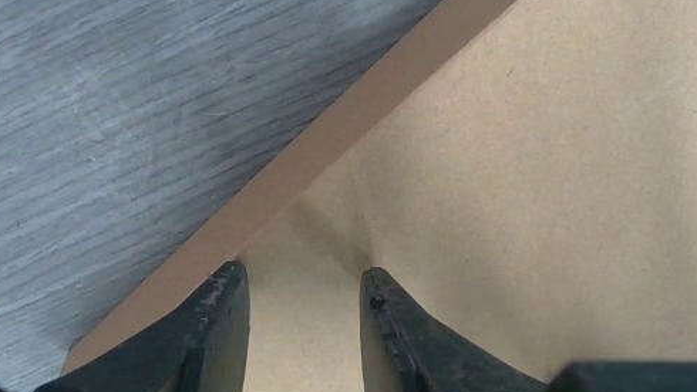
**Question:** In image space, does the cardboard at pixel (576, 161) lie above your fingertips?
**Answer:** yes

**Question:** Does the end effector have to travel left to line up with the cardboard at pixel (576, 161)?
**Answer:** no

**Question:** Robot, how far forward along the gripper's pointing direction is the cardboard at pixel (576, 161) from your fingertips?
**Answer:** 1.9cm

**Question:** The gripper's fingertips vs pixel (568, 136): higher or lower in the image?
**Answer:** lower

